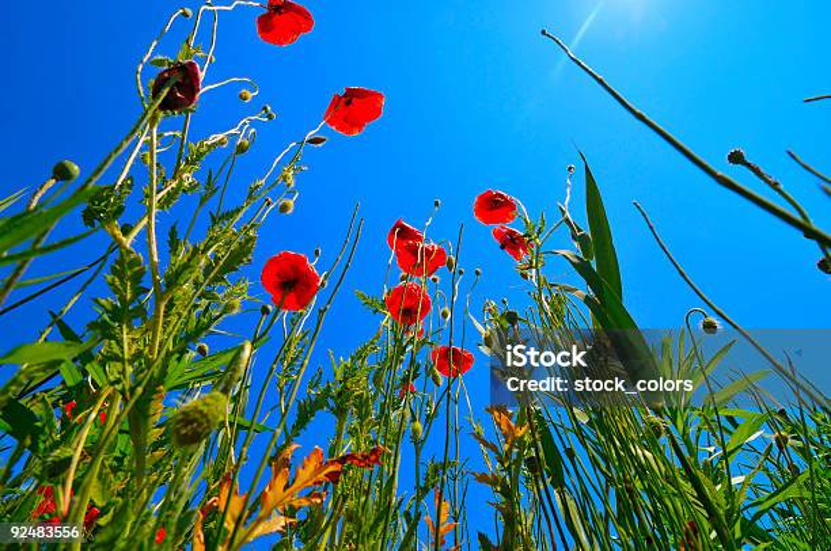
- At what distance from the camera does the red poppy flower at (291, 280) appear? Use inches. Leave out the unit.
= 28.3
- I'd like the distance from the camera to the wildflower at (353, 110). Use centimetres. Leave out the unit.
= 88.3
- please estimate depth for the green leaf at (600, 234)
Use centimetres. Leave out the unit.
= 63.3
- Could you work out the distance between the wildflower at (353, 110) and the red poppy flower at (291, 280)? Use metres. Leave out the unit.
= 0.266
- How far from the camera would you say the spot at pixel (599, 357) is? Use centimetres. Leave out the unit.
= 58.5
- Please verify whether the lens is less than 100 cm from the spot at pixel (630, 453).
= Yes.
